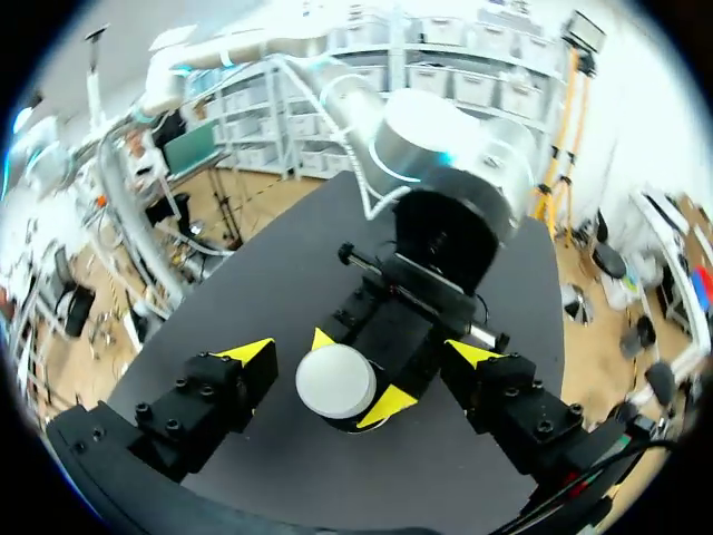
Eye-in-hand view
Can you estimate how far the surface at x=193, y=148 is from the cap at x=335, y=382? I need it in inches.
Best guess: 62.7 in.
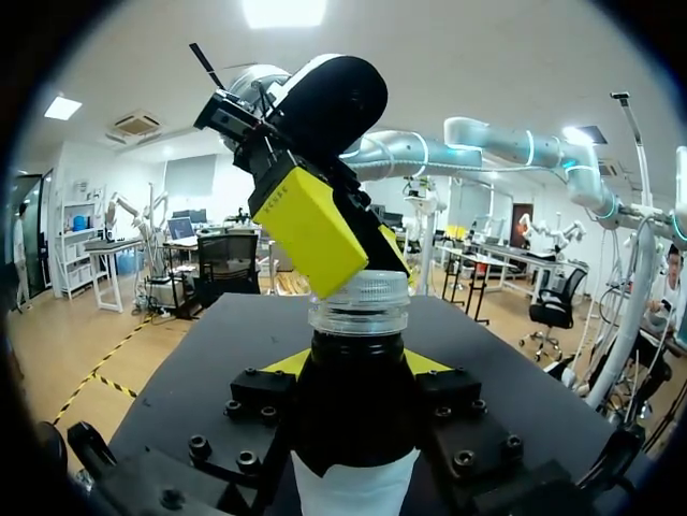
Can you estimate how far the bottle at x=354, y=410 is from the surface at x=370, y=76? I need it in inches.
Best guess: 6.8 in.
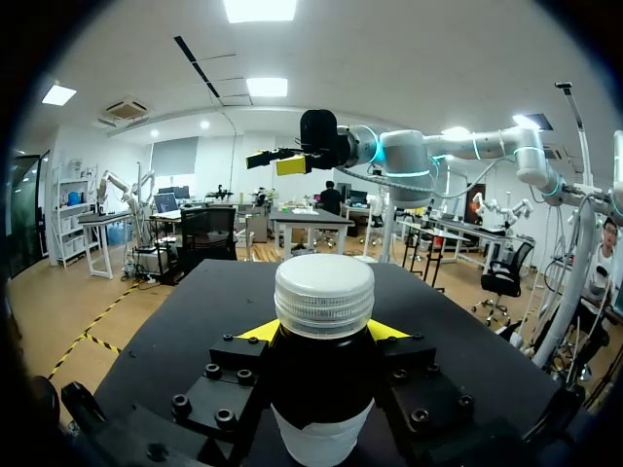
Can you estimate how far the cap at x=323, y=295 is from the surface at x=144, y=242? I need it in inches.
Best guess: 104.1 in.
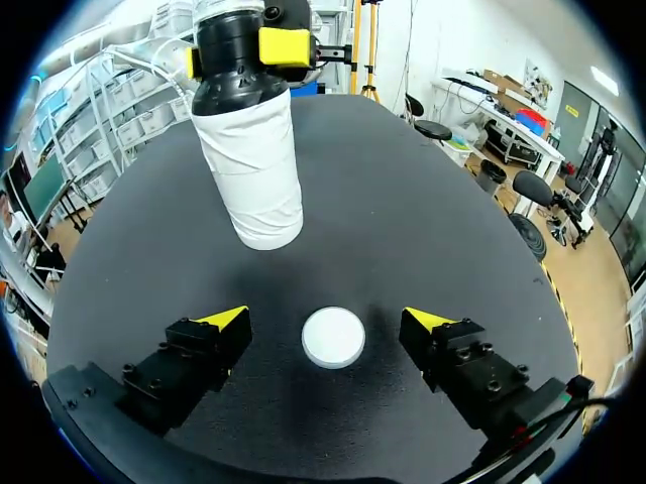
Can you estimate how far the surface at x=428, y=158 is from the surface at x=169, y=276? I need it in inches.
Best guess: 14.5 in.
